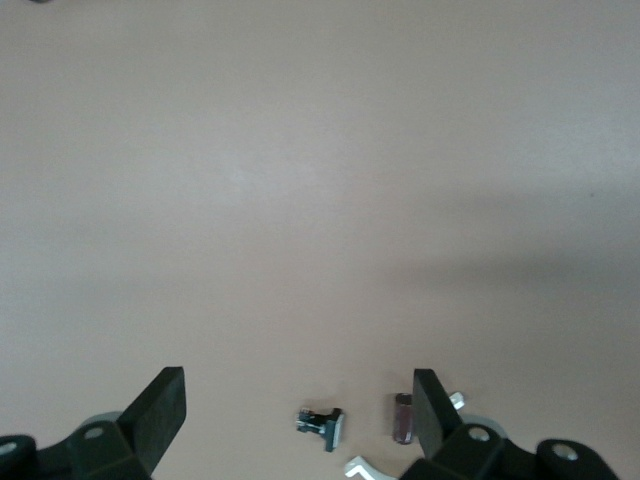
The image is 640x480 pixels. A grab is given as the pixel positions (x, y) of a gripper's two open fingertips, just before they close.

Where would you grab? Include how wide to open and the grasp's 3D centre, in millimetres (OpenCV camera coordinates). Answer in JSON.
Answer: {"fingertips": [[319, 408], [322, 447]], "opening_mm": 62, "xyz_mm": [-3, 266, 559]}

